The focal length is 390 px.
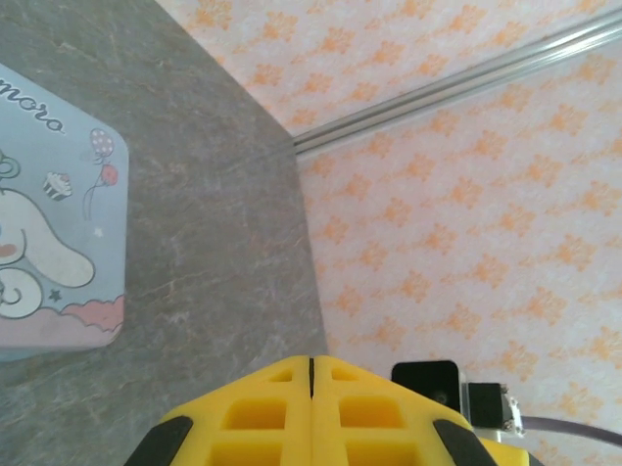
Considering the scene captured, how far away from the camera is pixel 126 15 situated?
39.2 cm

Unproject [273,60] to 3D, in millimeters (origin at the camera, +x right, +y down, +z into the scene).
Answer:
(-58, -268, 595)

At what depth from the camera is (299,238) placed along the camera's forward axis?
2.169 ft

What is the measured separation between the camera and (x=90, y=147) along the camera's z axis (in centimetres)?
21.2

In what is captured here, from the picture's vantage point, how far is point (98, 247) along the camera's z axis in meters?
0.200

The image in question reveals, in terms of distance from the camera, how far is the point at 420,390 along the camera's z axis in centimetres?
21.7

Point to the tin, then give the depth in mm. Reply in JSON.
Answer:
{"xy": [47, 223], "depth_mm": 178}

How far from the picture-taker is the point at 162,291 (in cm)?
33.6

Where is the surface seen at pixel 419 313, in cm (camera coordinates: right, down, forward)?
(18.7, 13.9, 66.4)

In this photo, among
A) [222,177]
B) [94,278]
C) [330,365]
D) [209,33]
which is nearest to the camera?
[330,365]

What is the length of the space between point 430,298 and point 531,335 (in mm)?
159

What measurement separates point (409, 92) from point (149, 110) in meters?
0.507

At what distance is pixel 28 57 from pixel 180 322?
0.238 meters

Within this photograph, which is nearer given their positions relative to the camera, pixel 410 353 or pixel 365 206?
pixel 410 353

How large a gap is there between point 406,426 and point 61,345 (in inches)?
6.61

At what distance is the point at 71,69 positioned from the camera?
1.015 ft

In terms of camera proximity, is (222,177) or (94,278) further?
(222,177)

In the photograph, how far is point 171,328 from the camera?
0.336 m
